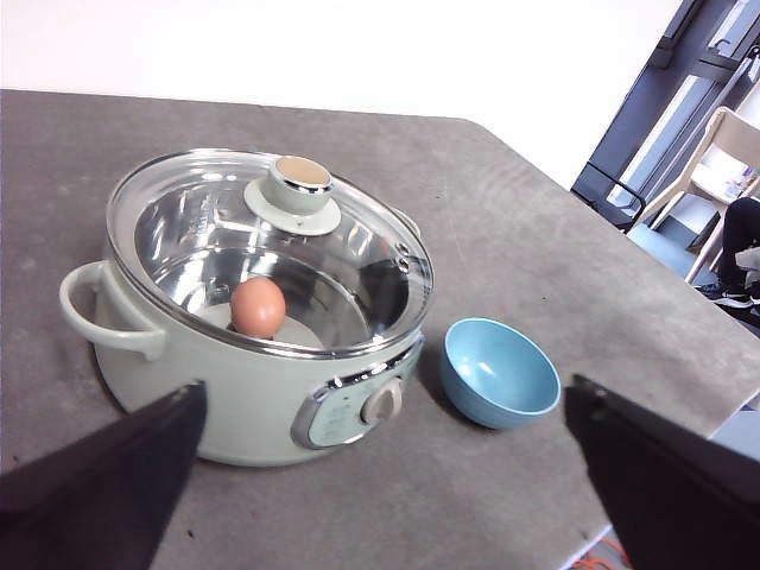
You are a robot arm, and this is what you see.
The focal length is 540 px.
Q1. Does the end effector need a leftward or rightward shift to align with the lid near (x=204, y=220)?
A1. left

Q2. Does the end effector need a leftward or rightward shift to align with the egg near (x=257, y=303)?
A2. left

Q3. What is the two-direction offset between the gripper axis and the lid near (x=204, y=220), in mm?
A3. left 151 mm, then down 33 mm

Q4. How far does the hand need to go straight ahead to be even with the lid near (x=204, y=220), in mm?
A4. 320 mm

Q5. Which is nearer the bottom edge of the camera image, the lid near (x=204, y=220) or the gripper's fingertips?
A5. the gripper's fingertips

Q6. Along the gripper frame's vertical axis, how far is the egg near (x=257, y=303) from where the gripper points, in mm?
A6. down 87 mm

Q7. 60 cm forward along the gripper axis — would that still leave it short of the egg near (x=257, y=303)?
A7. no

